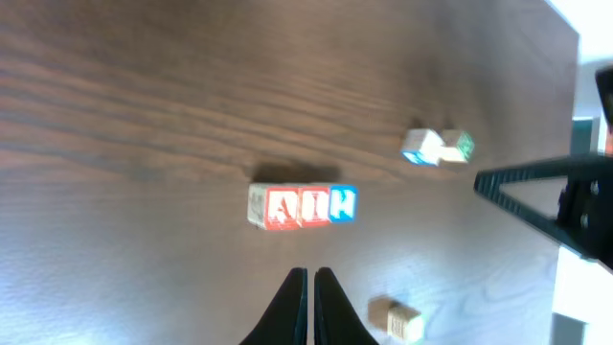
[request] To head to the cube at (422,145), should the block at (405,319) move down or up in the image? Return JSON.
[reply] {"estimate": "up"}
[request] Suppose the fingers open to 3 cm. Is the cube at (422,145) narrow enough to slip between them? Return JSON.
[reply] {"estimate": false}
